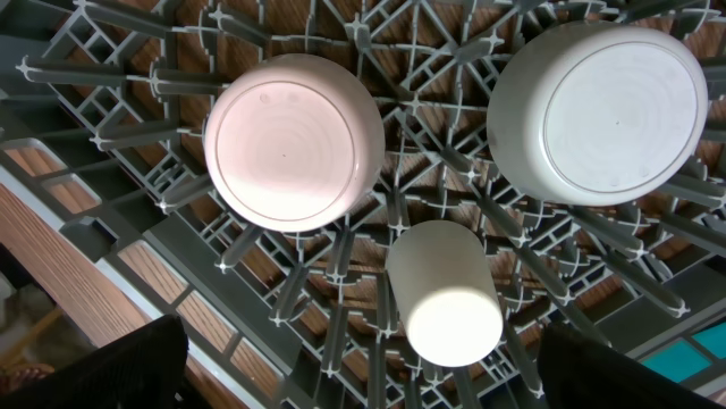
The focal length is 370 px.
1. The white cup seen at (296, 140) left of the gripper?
Yes.
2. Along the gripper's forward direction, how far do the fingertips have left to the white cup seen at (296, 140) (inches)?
5.2
